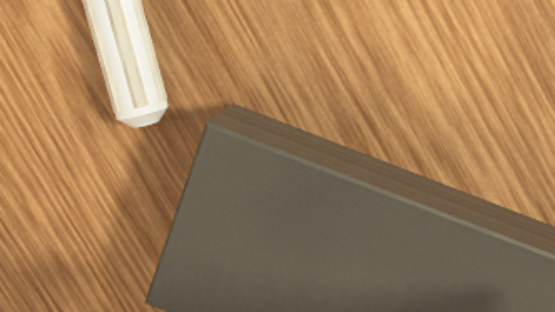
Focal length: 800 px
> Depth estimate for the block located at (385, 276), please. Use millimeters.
181 millimeters
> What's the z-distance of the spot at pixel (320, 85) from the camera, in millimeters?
201 millimeters
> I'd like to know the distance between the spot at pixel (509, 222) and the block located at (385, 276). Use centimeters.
3.3 centimeters
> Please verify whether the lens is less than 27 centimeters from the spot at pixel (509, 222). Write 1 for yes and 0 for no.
1
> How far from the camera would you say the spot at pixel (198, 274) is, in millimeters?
189 millimeters
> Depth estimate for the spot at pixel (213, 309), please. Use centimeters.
19.1 centimeters
